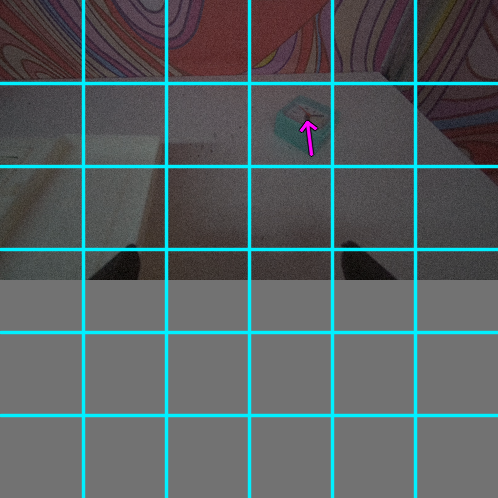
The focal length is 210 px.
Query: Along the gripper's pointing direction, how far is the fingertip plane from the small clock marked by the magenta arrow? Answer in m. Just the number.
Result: 0.173
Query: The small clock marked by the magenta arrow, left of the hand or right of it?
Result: right
